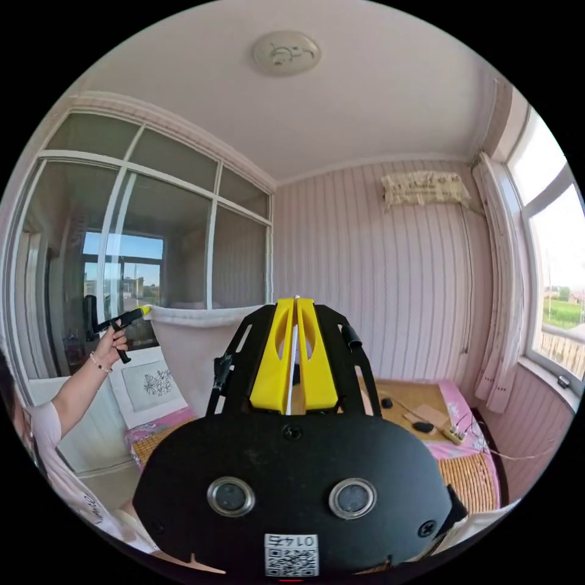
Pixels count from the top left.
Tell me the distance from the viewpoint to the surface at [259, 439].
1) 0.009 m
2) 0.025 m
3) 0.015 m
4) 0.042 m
4)
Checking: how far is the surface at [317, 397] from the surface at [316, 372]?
0.011 m.
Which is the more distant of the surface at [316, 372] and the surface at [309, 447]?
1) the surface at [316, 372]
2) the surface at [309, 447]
1)
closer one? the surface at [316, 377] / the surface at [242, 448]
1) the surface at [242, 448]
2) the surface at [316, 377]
1)
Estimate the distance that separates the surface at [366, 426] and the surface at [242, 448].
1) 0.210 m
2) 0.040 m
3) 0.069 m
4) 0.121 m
2)
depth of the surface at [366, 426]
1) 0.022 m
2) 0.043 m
2)
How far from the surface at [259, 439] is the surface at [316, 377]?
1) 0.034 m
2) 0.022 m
1)
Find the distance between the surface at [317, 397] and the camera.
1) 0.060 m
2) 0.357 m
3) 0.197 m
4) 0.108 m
1)
